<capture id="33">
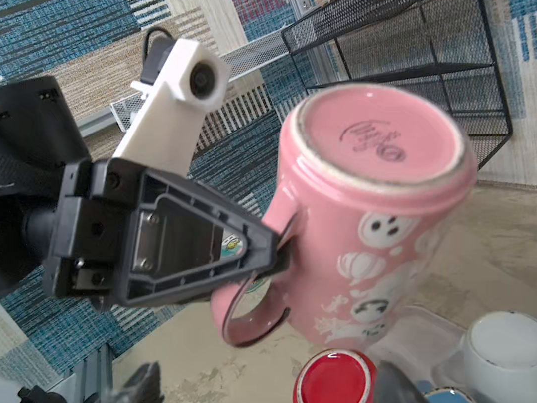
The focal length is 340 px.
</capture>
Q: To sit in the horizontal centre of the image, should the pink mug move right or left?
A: left
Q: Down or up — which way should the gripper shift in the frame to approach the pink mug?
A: up
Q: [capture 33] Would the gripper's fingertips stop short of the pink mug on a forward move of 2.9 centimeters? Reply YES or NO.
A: YES
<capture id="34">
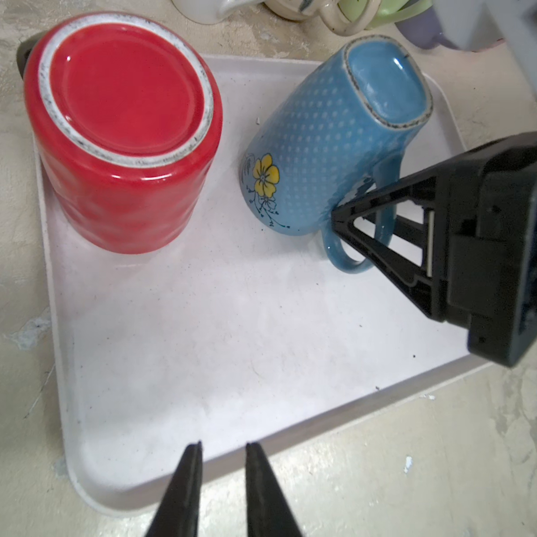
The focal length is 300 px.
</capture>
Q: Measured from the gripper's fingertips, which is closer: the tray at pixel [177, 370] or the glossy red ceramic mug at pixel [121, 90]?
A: tray
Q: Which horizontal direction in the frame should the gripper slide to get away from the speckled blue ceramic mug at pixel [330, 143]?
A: left
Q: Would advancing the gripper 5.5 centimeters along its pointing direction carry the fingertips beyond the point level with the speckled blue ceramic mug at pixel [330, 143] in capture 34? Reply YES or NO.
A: NO
